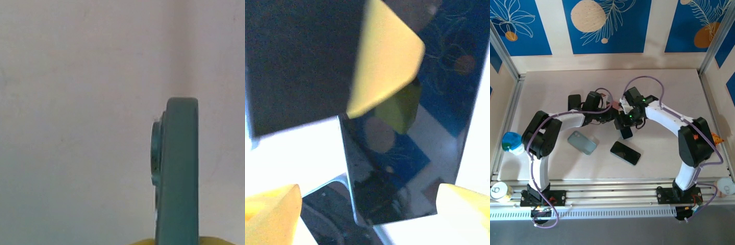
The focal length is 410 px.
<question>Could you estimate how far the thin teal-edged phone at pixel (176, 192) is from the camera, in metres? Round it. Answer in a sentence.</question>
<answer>The thin teal-edged phone at pixel (176, 192) appears at a camera distance of 0.08 m.</answer>
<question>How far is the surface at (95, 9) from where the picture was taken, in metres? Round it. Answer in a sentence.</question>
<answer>In camera coordinates, the surface at (95, 9) has a depth of 0.17 m.</answer>
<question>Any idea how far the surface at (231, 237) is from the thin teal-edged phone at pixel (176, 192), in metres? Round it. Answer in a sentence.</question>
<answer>distance from the surface at (231, 237) to the thin teal-edged phone at pixel (176, 192) is roughly 0.19 m</answer>
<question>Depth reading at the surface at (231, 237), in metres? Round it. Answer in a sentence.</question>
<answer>The distance between the camera and the surface at (231, 237) comes out to 0.25 m.</answer>
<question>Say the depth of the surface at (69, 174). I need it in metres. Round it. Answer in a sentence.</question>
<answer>Relative to the camera, the surface at (69, 174) sits at a depth of 0.16 m.</answer>
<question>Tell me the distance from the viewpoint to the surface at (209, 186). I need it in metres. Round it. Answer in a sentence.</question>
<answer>The camera is separated from the surface at (209, 186) by 0.23 m.</answer>
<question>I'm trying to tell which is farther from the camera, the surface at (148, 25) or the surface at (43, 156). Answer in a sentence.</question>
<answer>Depth comparison of the surface at (148, 25) and the surface at (43, 156): the farther is the surface at (148, 25).</answer>
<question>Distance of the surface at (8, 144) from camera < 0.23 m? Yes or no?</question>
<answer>yes</answer>
